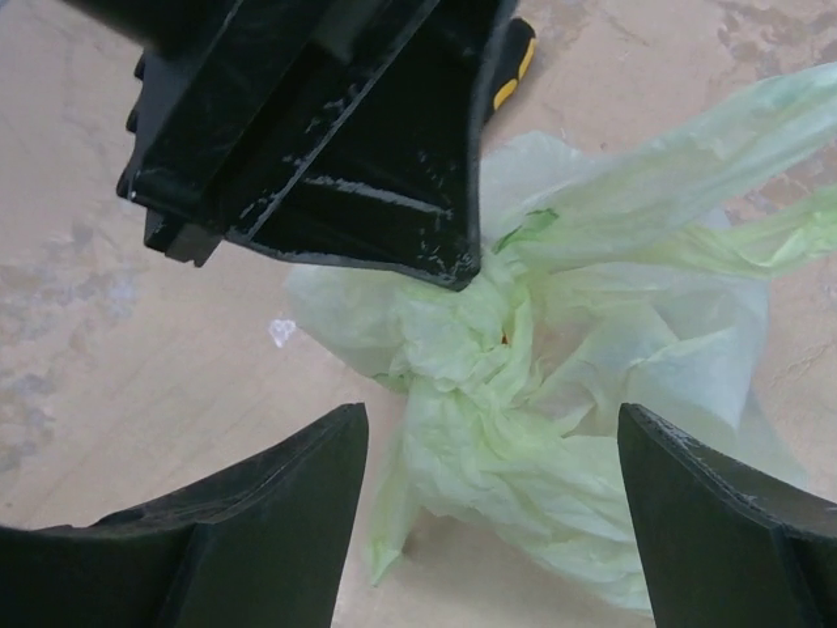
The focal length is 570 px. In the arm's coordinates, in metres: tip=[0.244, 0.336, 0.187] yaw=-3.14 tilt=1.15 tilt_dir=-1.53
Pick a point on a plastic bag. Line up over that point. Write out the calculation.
Plastic bag: at (522, 441)
Spot straight below the gripper: (503, 443)
Error right in the picture ~ 0.007 m
Error up in the picture ~ 0.001 m
Picture right, in the arm's axes = (cos(yaw), sin(yaw)) = (cos(-3.14), sin(-3.14)) = (-1.000, -0.002)
Picture up, in the arm's axes = (-sin(yaw), cos(yaw)) = (0.002, -1.000)
Move = error right * picture right + error up * picture up = 0.007 * (-1.000, -0.002) + 0.001 * (0.002, -1.000) = (-0.007, -0.001) m
New position = tip + move = (0.244, 0.336) + (-0.007, -0.001) = (0.237, 0.335) m
Length of the move = sqrt((-0.007)**2 + (-0.001)**2) = 0.007 m
Lined up already (within 0.02 m)? 0.007 < 0.02, so yes
